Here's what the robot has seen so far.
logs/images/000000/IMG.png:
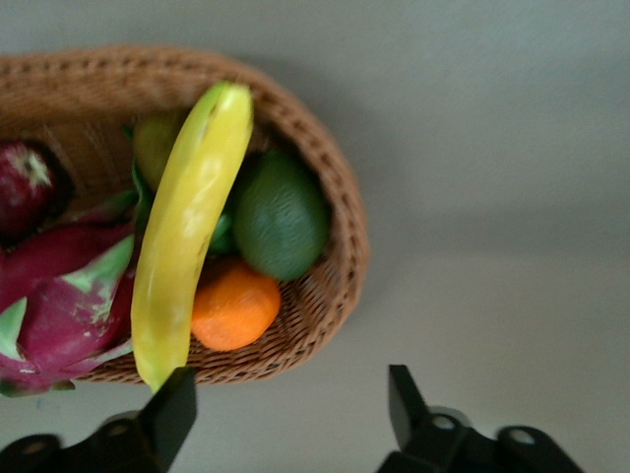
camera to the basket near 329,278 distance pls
0.276 m
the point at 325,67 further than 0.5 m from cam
no
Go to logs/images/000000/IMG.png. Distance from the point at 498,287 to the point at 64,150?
0.373 m
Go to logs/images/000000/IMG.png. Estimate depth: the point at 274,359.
0.290 m
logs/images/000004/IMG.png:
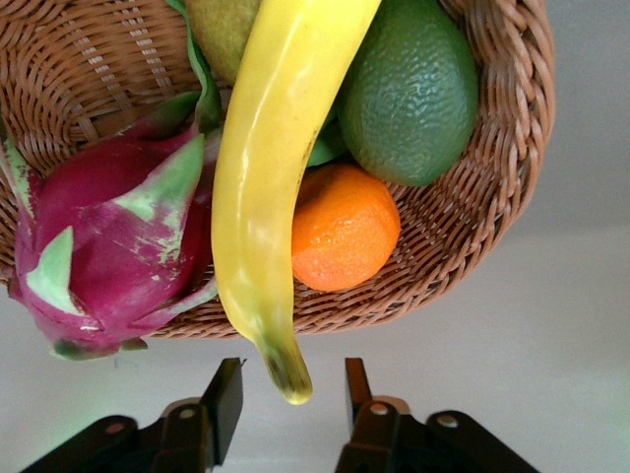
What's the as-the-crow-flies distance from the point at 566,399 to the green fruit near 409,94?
0.337 m
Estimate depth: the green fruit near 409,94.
0.149 m
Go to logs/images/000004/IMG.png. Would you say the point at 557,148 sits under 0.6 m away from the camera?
yes
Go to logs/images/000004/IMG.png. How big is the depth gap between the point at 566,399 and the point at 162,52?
0.125 m
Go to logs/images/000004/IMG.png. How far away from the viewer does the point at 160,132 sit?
0.219 m
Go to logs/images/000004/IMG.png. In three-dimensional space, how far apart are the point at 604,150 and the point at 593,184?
0.022 m
